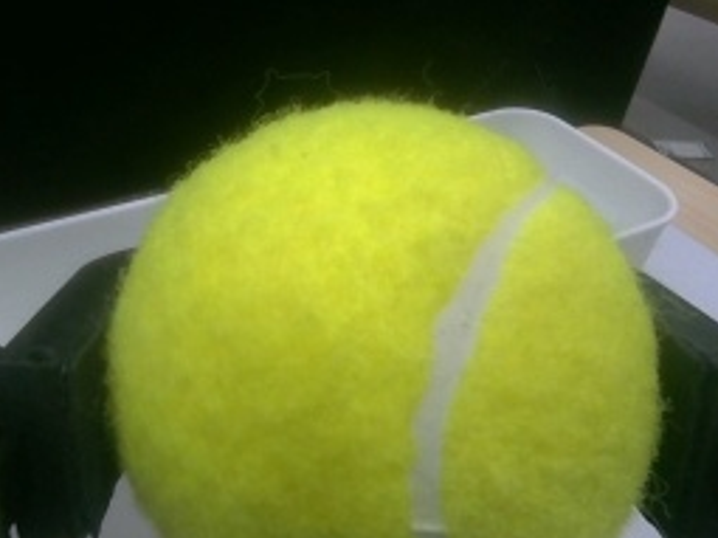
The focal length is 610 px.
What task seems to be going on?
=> The gripper seems to be picking up or holding a tennis ball.
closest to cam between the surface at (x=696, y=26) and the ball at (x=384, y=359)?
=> ball at (x=384, y=359)
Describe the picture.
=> A fuzzy yellow-green object with a pale curved seam fills most of the view, with dark gripper parts on both sides and white containers behind it.
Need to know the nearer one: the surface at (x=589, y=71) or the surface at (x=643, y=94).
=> surface at (x=589, y=71)
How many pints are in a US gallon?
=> Eight pints
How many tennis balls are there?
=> There is one tennis ball.
